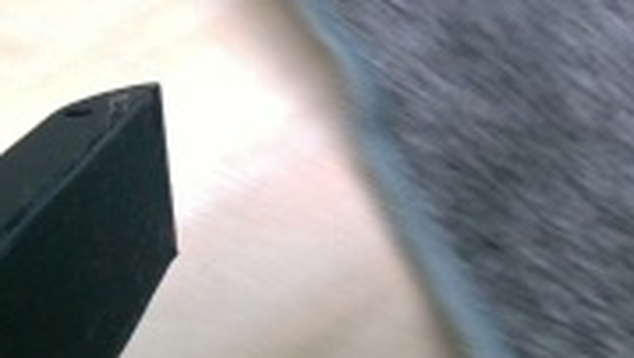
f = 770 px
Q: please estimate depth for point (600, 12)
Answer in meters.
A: 0.148 m
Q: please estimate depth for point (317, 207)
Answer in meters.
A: 0.137 m
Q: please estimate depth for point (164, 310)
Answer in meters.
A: 0.132 m
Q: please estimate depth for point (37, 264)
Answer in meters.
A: 0.073 m
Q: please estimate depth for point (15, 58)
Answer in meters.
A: 0.155 m
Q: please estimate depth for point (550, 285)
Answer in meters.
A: 0.127 m
